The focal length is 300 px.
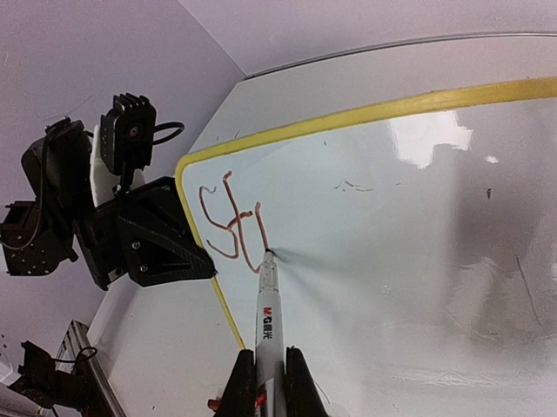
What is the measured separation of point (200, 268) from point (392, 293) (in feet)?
0.40

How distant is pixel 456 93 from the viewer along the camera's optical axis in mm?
73

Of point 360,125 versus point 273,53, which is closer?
point 360,125

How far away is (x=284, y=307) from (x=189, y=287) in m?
0.28

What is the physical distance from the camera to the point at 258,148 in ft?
0.42

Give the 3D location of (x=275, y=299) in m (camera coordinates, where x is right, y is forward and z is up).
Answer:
(0.001, 0.112, -0.034)

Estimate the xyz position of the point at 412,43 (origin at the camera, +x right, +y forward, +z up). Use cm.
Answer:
(25.0, 43.6, 29.7)

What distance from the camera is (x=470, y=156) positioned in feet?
0.26

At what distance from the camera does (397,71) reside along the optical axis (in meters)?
0.40

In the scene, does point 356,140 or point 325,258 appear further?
point 325,258

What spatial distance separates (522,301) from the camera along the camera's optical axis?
0.08 m

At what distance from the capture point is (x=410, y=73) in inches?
14.98

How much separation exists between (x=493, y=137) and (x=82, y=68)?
26.45 inches

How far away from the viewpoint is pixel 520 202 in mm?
74

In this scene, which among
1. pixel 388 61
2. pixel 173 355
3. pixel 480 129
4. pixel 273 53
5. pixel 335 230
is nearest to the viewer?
pixel 480 129

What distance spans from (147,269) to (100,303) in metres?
0.49

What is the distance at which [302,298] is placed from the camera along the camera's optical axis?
0.15m
